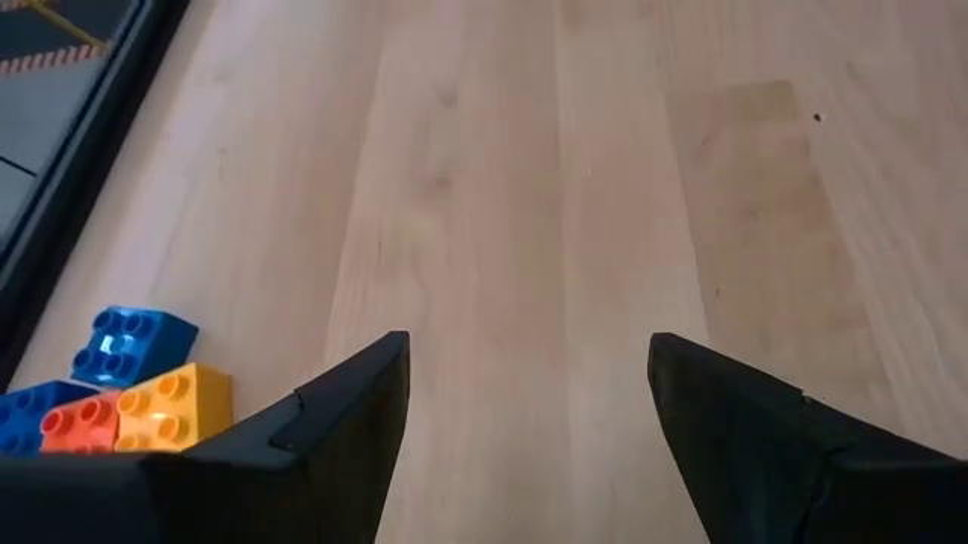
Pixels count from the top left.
Q: how far r the fingers from the orange block located at 79,425
Use inches.
A: 6.9
